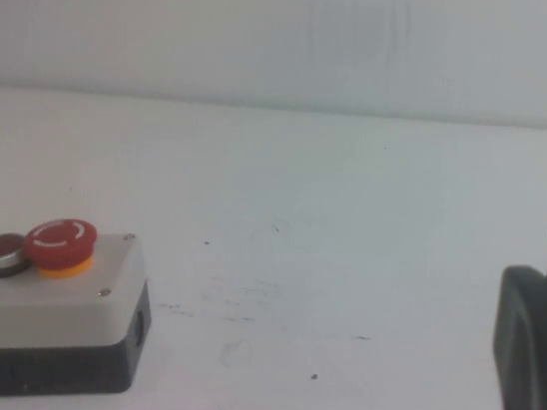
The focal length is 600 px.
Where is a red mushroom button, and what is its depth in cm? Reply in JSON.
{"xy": [62, 245], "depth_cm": 33.0}
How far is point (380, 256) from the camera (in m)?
0.46
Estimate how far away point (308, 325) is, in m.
0.39
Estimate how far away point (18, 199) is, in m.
0.54
